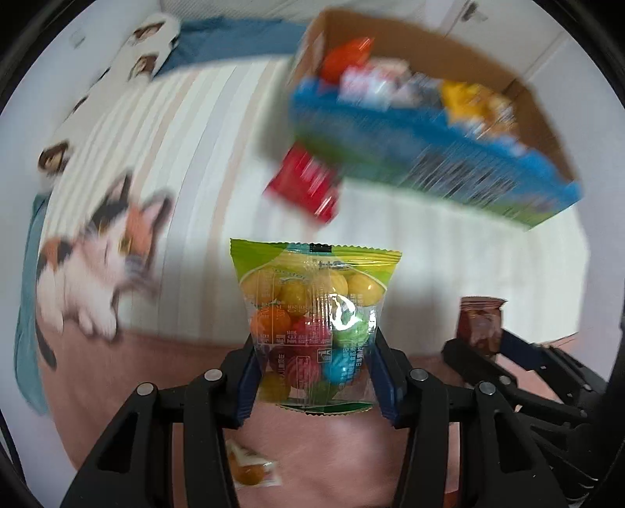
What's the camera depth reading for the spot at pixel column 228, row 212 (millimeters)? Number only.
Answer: 241
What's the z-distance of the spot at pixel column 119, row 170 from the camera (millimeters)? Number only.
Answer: 216
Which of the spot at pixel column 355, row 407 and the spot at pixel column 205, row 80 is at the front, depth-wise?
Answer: spot at pixel column 355, row 407
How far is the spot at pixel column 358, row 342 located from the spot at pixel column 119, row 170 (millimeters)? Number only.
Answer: 339
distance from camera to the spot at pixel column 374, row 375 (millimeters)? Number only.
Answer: 89
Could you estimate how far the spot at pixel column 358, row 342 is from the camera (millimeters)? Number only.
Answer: 91
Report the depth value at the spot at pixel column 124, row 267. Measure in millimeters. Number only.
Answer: 205
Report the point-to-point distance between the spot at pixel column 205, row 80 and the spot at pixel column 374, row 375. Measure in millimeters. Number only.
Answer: 394
